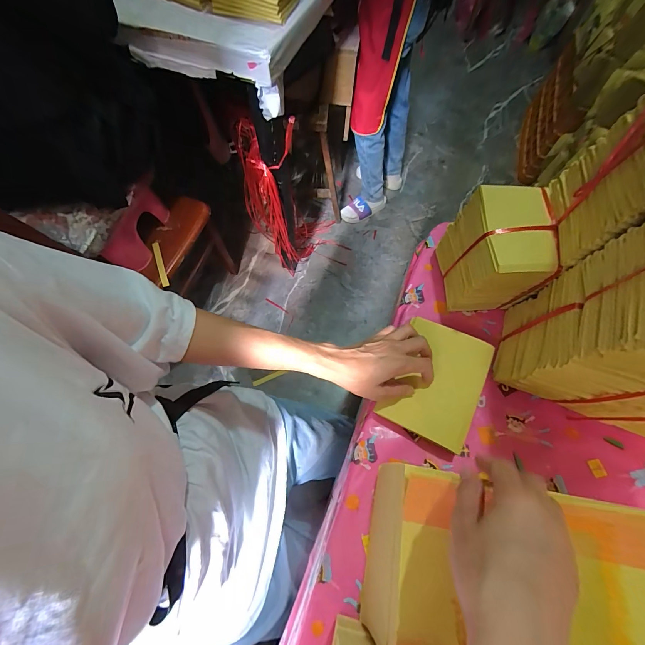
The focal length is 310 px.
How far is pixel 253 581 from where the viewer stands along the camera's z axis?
0.469 m

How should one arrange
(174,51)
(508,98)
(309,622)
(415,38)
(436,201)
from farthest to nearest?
1. (508,98)
2. (436,201)
3. (415,38)
4. (174,51)
5. (309,622)

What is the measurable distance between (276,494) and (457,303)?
0.429m

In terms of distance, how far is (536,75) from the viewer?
6.315 feet

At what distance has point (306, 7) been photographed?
0.675 m

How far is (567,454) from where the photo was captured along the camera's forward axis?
1.344 feet

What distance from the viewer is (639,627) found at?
25.9 cm

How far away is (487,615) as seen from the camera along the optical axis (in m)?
0.167

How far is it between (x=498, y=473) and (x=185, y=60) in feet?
2.997

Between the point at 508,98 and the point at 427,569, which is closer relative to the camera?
the point at 427,569

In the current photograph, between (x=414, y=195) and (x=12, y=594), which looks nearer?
(x=12, y=594)

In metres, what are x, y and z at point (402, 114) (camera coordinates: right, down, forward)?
(0.322, -0.832, 1.228)

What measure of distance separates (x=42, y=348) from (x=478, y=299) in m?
0.483

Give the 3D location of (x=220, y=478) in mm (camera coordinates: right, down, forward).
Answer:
(-140, 216, 424)

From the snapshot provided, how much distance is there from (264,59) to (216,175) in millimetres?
785

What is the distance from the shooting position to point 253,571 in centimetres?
47.1

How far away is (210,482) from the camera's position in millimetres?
407

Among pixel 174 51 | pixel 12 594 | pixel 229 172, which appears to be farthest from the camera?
pixel 229 172

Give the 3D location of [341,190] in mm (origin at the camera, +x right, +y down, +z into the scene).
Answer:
(97, -671, 1560)

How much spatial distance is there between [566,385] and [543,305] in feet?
0.328

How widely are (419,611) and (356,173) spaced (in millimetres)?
1589

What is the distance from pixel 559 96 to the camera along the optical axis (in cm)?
136.3
